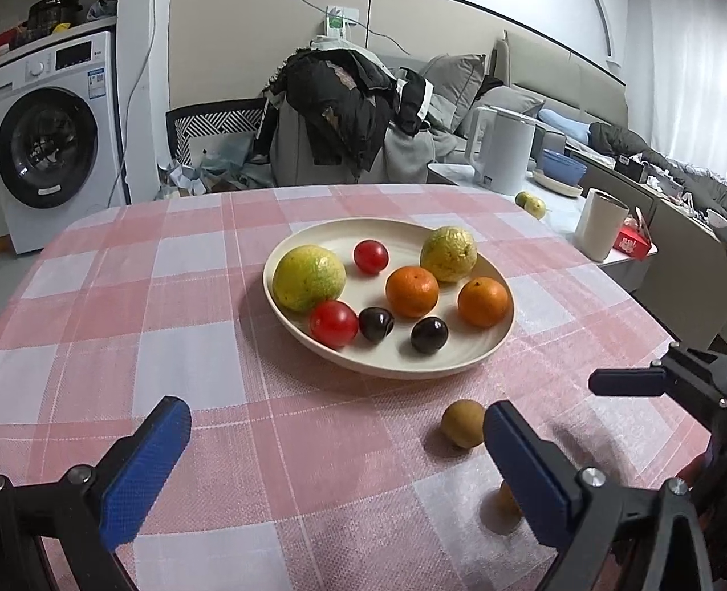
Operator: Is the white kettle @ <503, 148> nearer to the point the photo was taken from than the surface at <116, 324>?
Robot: No
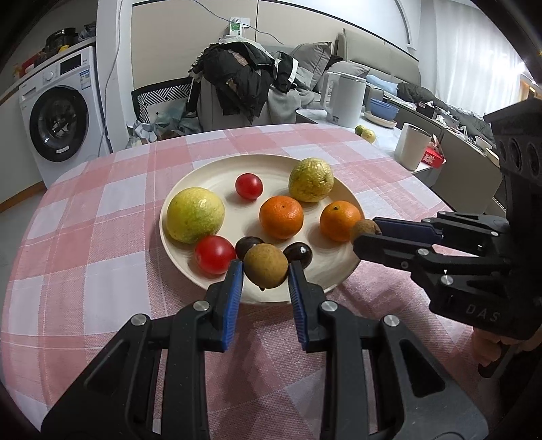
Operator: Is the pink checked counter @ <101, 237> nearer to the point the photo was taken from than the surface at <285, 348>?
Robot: No
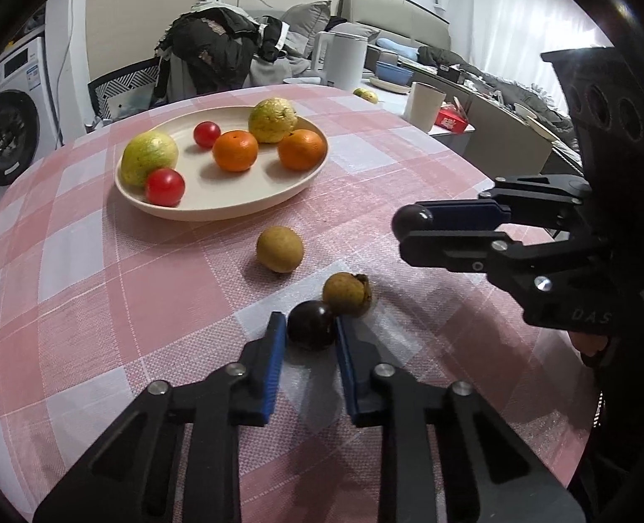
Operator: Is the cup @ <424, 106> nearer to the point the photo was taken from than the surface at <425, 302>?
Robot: No
